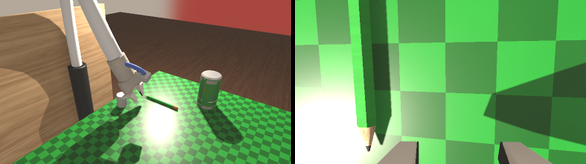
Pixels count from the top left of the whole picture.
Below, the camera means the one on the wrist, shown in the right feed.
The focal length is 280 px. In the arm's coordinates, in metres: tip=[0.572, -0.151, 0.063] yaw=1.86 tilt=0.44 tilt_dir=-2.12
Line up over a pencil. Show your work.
Pencil: pixel (361, 50)
Spot straight below the gripper: (469, 131)
Gap right in the image: about -0.047 m
Gap up in the image: about 0.035 m
Image right, in the arm's axes = (cos(yaw), sin(yaw)) = (cos(1.86), sin(1.86)) = (-0.285, 0.958)
Image up, in the arm's axes = (-sin(yaw), cos(yaw)) = (-0.958, -0.285)
Move = gap right * image right + gap up * image up = -0.047 * (-0.285, 0.958) + 0.035 * (-0.958, -0.285) = (-0.020, -0.055) m
Target = tip + move = (0.572, -0.151) + (-0.020, -0.055) = (0.552, -0.206) m
Distance to move = sqrt((-0.020)^2 + (-0.055)^2) = 0.059 m
Lined up before moving (within 0.02 m)? 0.059 >= 0.02, so no
